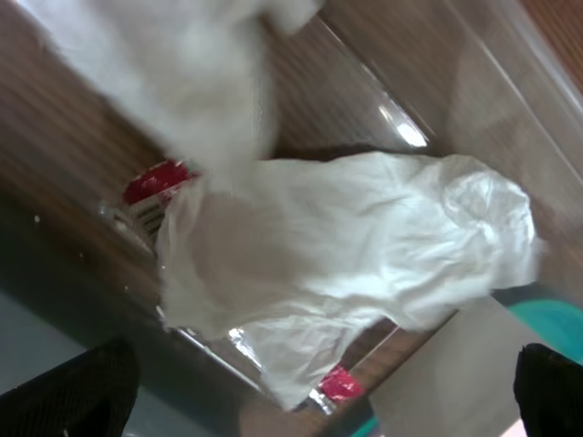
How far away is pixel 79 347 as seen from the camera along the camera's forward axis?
16.5 cm

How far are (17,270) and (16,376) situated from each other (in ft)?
0.166

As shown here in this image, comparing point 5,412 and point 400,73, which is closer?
point 5,412

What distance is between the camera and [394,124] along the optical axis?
0.626 feet

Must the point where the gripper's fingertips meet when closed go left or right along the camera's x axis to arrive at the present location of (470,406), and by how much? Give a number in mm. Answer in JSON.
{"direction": "right", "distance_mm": 65}

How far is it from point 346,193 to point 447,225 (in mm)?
48

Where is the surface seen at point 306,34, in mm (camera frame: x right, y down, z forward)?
(7, -84, 180)

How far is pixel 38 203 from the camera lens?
0.193 metres

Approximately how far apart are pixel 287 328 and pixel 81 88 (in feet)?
0.459

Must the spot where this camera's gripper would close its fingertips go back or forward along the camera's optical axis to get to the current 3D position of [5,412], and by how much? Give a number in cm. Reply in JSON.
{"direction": "back", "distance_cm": 3.1}

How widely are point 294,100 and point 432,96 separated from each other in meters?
0.068

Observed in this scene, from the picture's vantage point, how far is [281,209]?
177 mm

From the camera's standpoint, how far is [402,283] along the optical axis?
193 millimetres

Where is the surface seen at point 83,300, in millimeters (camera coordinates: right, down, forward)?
(-92, 37, 185)

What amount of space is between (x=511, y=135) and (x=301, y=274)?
0.433 ft

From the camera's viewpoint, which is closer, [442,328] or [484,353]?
[484,353]

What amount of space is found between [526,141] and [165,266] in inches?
7.40

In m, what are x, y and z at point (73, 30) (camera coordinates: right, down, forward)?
(-0.080, -0.069, 0.153)

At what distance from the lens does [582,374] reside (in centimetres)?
7.0

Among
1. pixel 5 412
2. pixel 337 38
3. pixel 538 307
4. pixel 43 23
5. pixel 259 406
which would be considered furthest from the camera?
pixel 259 406

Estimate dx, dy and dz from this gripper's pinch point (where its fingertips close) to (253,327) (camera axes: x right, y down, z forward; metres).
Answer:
(-0.025, 0.013, 0.079)

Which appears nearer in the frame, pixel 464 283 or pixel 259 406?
pixel 464 283

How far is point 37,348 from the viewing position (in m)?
0.152

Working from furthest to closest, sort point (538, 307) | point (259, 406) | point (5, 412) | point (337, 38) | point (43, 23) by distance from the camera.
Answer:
point (259, 406) → point (538, 307) → point (337, 38) → point (43, 23) → point (5, 412)

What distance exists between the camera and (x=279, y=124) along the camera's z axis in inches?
7.44

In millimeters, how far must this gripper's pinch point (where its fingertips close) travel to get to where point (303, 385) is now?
98

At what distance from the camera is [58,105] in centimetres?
18.4
